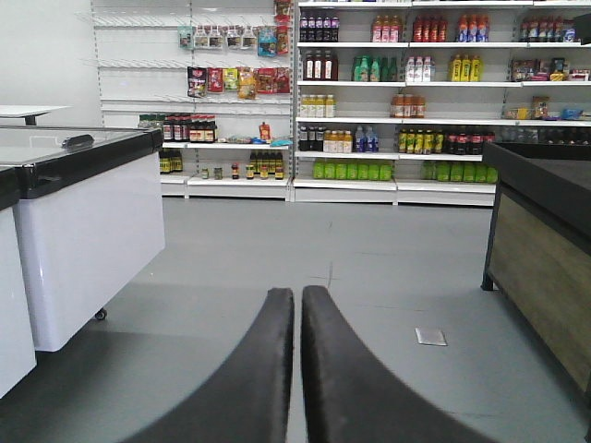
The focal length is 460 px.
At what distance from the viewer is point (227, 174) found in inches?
162.18

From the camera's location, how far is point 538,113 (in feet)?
12.25

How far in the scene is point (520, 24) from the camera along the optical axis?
366.4 cm

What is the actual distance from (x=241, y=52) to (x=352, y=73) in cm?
97.5

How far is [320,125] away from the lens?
3963 mm

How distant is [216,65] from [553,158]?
2.86 metres

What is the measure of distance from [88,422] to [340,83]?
2.99 metres

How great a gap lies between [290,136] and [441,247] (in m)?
1.79

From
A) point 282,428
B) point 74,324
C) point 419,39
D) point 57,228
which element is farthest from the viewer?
point 419,39

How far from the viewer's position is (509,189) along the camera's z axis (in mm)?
2006

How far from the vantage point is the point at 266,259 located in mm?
2669

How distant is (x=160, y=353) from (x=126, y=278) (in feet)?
1.15

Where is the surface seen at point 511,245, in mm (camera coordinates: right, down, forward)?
(945, 170, 1986)

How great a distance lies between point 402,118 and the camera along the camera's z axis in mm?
3779

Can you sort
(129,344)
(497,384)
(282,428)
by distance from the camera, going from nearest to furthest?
(282,428)
(497,384)
(129,344)

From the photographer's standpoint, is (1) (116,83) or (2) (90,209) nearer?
(2) (90,209)

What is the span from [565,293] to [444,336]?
53.2 cm

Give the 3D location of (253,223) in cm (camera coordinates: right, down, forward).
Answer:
(-28.3, 12.4, 331.1)

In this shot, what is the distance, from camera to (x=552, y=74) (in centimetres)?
358.9

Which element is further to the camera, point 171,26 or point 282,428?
point 171,26

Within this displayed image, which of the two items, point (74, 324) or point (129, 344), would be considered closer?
point (74, 324)

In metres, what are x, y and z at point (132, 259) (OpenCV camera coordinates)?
(-0.573, 0.191, 1.648)

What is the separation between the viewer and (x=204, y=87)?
4031mm
